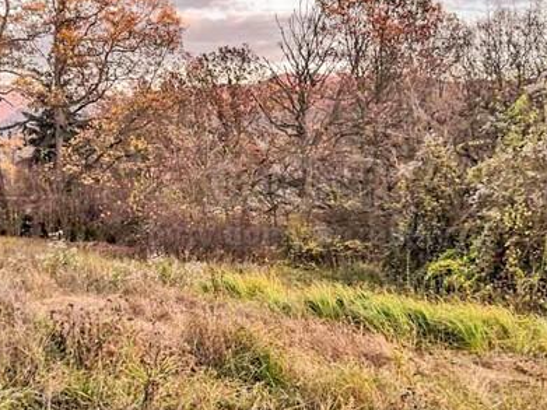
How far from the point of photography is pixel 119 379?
4.52 meters

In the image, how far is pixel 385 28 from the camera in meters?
18.9

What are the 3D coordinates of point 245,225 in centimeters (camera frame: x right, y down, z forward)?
(-62, 48, 1395)

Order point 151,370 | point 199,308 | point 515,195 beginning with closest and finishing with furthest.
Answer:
point 151,370, point 199,308, point 515,195

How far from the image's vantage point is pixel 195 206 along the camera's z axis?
14.1 m

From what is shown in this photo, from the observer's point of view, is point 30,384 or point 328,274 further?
point 328,274

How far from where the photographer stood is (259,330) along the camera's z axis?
5397 mm

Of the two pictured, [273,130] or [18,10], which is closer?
[273,130]

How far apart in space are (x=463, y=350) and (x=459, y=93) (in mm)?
8776

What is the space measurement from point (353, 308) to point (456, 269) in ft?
10.3

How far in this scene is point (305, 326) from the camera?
601 cm

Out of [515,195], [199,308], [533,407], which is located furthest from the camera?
[515,195]

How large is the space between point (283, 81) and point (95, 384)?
14.4 metres

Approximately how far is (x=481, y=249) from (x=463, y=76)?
7.60 metres

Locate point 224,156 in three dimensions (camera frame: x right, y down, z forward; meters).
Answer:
(-1.17, -1.19, 14.79)

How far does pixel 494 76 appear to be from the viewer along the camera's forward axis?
46.5 feet

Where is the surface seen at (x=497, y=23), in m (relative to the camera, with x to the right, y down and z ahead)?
(5.69, -4.61, 15.16)

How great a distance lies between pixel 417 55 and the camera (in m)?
17.4

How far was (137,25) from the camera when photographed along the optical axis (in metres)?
20.9

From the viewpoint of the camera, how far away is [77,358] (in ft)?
16.2

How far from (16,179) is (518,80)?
14.7m

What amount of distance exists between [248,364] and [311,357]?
1.67 ft

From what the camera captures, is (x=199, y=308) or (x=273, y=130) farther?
(x=273, y=130)
